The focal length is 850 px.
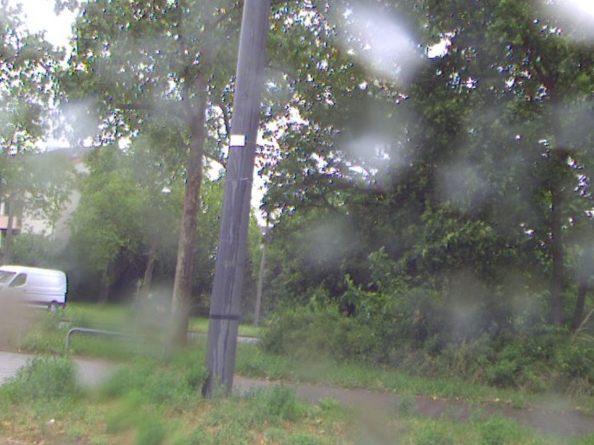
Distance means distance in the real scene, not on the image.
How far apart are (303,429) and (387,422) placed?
106 cm

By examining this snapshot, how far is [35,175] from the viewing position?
51.1 metres

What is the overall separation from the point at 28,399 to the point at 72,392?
20.5 inches

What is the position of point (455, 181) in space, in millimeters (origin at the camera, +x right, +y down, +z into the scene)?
(3313, -802, 18380)

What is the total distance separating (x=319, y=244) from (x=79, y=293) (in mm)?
50050

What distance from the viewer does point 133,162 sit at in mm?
65966

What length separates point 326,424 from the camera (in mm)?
8768

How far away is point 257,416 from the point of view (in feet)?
28.5

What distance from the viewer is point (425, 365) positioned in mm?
17050

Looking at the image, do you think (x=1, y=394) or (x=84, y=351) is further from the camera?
(x=84, y=351)

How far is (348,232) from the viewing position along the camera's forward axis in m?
31.4

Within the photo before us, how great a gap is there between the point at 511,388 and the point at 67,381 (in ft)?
29.1

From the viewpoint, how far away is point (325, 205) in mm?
35344

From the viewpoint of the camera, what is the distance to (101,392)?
10072 millimetres

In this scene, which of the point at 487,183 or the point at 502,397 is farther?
the point at 487,183

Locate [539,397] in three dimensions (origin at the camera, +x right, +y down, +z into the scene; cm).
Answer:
(401, 281, 1415)

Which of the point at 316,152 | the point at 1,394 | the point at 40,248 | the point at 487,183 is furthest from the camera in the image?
the point at 40,248

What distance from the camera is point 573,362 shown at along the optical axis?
14820mm

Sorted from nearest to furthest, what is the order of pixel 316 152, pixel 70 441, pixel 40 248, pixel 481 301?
pixel 70 441 < pixel 481 301 < pixel 316 152 < pixel 40 248

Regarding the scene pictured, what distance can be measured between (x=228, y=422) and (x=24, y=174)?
49036 mm

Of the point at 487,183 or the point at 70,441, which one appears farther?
the point at 487,183

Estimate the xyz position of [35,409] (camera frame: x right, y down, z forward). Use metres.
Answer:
(-2.70, 1.84, 8.50)

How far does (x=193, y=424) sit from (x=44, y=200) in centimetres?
4651
